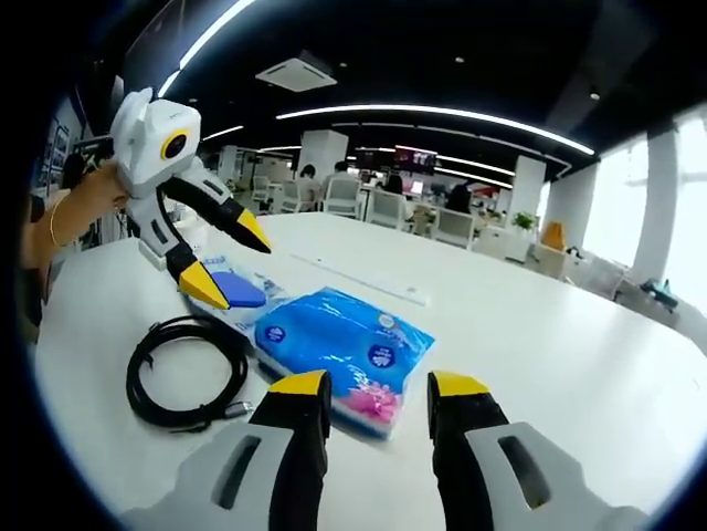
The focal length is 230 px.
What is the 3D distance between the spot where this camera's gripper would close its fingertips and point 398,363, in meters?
0.032

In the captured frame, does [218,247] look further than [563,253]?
No

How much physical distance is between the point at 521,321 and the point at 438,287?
180mm

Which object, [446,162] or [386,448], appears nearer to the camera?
[386,448]

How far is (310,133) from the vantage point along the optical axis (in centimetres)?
454.8

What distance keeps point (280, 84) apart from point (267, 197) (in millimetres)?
2183

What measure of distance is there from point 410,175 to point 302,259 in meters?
3.448

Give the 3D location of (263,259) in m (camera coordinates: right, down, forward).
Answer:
(-0.228, -0.021, 0.433)

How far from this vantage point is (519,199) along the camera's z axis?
4630 mm

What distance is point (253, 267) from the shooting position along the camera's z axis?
0.390 meters

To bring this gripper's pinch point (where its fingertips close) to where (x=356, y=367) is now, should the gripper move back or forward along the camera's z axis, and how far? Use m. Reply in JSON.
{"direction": "forward", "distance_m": 0.030}

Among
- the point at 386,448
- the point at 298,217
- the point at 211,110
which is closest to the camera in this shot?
the point at 386,448

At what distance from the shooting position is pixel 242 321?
0.211m

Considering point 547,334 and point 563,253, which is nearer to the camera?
point 547,334

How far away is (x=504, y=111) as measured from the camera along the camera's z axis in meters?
2.860

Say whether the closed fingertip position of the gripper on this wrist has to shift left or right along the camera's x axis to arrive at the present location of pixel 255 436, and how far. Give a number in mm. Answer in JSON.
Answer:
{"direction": "left", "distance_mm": 50}

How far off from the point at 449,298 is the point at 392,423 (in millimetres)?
305

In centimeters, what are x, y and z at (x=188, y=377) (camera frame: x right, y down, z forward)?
(-16.6, 9.5, 14.0)

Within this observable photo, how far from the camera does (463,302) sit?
404mm

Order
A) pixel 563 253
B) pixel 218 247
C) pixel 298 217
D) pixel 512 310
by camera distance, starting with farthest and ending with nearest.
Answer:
pixel 563 253 > pixel 298 217 > pixel 218 247 > pixel 512 310

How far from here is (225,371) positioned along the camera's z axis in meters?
0.165

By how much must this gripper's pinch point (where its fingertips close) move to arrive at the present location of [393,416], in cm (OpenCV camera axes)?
(0.0, 4.4, 0.9)

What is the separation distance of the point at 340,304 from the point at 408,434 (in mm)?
120

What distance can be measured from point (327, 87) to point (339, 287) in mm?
4435

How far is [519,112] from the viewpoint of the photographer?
8.794ft

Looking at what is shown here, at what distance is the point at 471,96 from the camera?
2789mm

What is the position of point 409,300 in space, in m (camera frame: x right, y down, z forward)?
(0.053, 0.049, 0.378)
